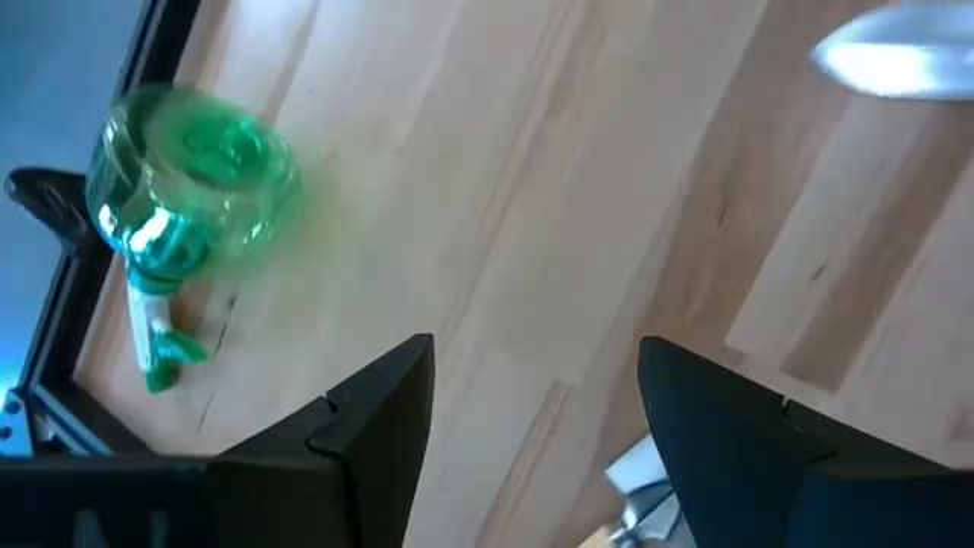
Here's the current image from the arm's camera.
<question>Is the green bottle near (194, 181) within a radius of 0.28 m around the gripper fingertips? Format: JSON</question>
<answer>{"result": true}</answer>
